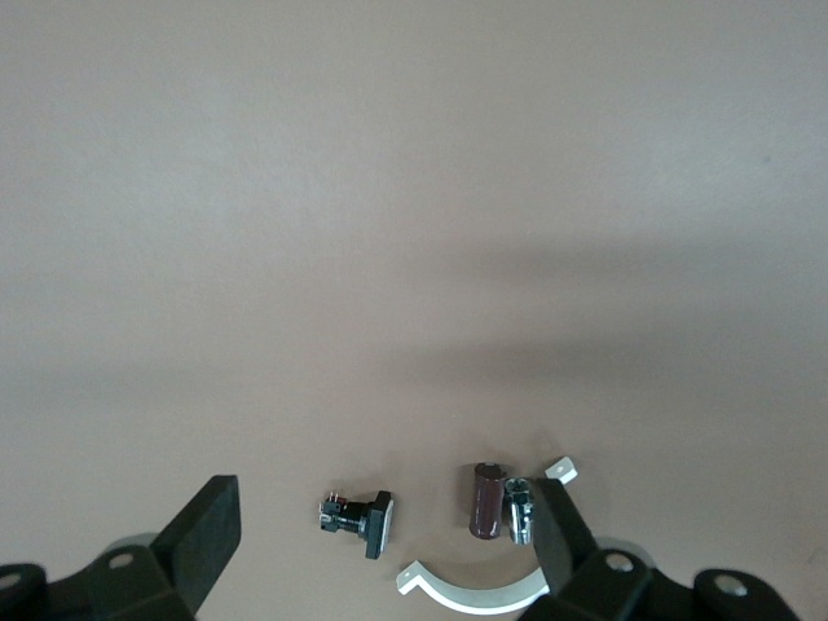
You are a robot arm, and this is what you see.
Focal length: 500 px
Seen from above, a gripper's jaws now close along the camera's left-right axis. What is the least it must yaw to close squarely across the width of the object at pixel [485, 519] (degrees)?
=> 7 deg
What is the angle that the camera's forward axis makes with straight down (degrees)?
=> 11 deg
